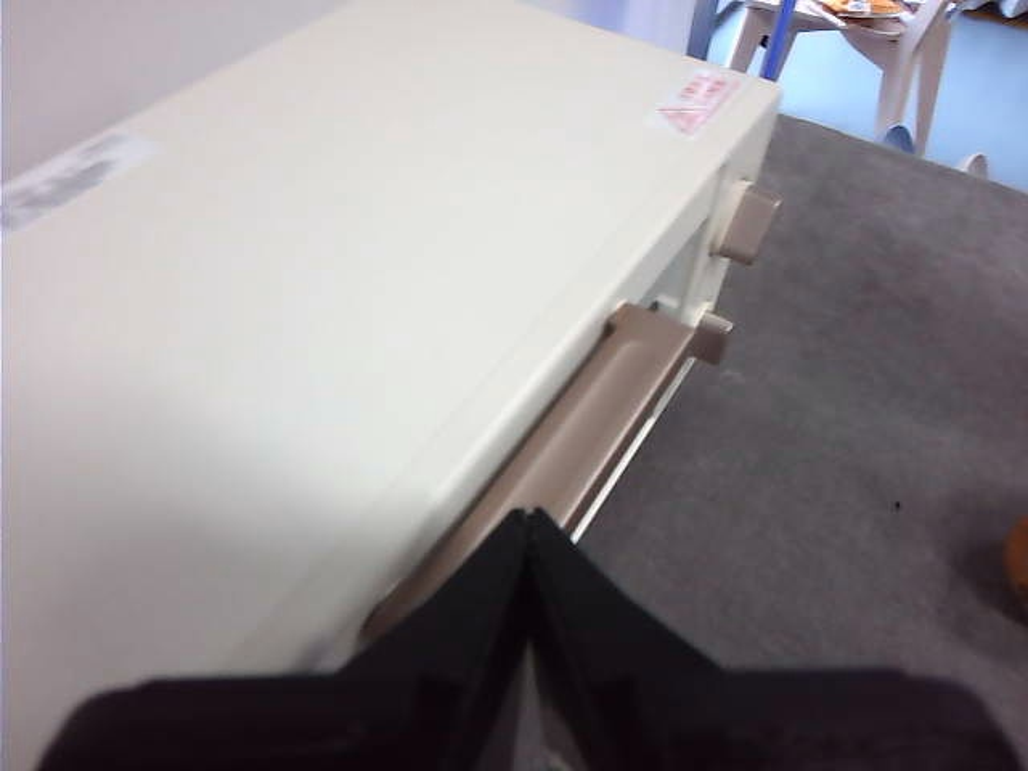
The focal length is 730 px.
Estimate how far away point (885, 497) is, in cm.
42.3
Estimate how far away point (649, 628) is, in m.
0.088
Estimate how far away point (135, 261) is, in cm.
23.1
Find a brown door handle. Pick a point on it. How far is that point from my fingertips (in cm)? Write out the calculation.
Where the fingertips would meet: pixel (532, 561), depth ≈ 12.3 cm
Brown door handle: pixel (566, 458), depth ≈ 20.5 cm
Ahead = object depth − fingertip depth = 20.5 − 12.3 = 8.2 cm
Right of the fingertips ≈ 1.0 cm
Down from the fingertips ≈ -0.9 cm
Distance = √(ahead² + right² + down²) = √(8.2² + 1.0² + (-0.9)²) = 8.3 cm
